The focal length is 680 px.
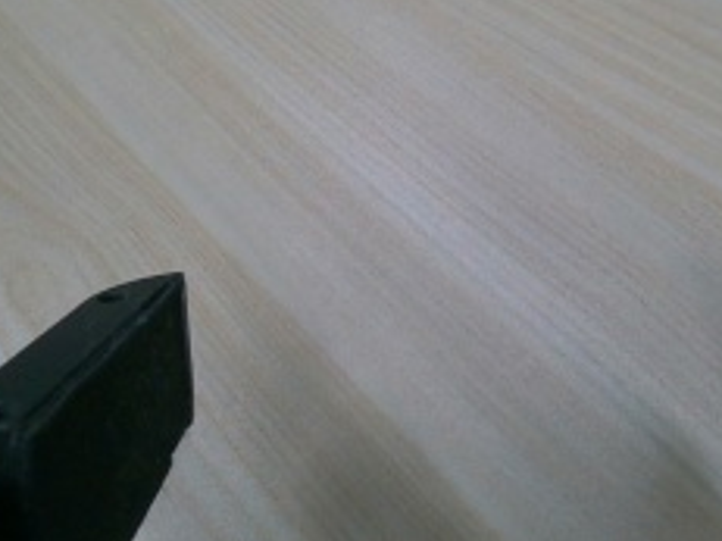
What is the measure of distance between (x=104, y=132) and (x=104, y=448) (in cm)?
11.1

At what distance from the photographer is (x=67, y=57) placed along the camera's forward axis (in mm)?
178

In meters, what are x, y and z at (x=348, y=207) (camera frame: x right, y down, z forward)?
(-0.002, -0.013, 0.146)

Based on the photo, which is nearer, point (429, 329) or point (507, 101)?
point (429, 329)

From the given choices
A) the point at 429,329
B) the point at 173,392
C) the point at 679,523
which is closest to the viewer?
the point at 173,392

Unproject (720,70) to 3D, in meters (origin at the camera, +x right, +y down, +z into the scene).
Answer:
(0.083, -0.046, 0.150)

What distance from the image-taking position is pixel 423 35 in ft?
0.546

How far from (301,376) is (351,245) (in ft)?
0.096

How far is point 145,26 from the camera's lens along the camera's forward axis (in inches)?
7.09

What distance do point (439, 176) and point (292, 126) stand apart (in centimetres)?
3.7

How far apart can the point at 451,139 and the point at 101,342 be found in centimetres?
9.8

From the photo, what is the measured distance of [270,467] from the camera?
0.404 ft

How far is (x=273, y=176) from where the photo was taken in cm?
15.2

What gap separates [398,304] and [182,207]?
0.053 metres

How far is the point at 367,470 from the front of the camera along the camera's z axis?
120mm

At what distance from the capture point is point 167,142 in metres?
0.161

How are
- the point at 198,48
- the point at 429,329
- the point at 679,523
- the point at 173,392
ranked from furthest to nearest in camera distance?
the point at 198,48 → the point at 429,329 → the point at 679,523 → the point at 173,392

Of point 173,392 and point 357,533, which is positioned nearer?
point 173,392

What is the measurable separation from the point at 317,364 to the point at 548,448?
45mm

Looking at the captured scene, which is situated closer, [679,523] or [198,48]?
[679,523]

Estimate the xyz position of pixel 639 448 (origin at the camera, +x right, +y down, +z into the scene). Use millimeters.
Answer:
(48, 31, 115)

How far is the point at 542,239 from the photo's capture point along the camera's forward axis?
0.136m

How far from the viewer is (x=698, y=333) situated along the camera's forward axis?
0.404ft
